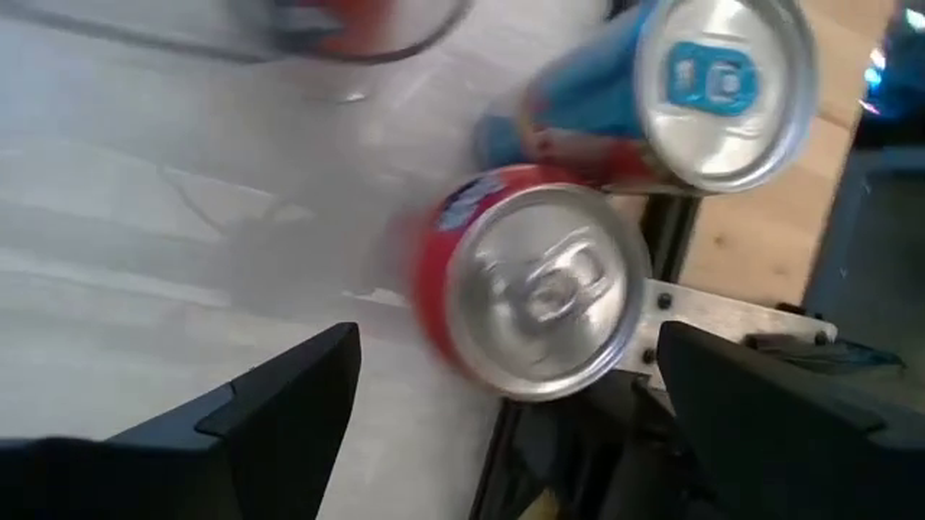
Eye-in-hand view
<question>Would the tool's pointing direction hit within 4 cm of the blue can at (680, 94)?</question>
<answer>no</answer>
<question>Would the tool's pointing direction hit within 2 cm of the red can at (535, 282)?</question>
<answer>yes</answer>
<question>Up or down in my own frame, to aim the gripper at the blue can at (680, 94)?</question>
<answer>up</answer>
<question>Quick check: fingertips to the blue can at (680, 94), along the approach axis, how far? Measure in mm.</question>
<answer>28</answer>
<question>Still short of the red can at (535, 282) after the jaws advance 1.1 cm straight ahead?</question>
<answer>yes</answer>
